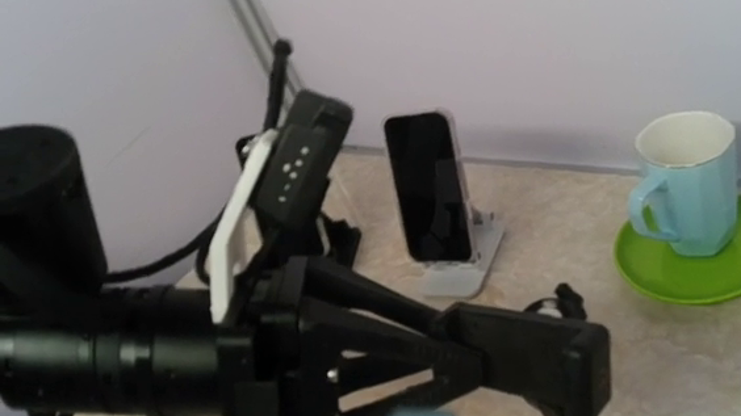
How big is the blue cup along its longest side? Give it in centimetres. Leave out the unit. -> 12.5
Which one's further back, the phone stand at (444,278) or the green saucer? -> phone stand
